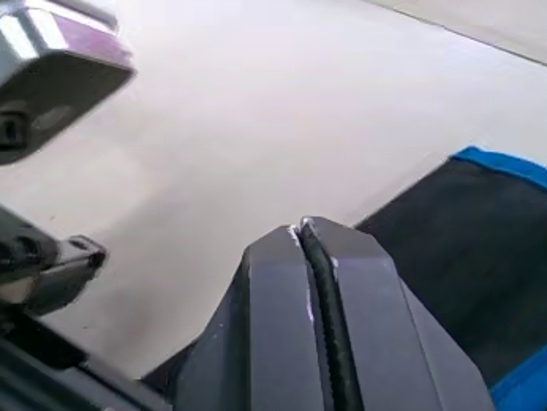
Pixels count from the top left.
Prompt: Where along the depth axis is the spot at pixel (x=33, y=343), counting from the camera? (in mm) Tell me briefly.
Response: Estimated at 133 mm.

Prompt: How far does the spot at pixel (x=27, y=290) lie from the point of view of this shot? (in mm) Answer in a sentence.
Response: Its depth is about 145 mm.

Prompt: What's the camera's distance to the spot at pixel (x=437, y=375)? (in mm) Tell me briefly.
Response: Around 64 mm.

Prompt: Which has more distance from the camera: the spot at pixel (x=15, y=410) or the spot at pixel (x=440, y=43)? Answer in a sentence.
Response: The spot at pixel (x=440, y=43) is farther.

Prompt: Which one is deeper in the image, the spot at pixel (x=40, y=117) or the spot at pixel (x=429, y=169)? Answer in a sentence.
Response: The farther one is the spot at pixel (x=429, y=169).

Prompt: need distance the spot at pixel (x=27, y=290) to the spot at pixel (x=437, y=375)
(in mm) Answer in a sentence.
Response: That's roughly 110 mm.

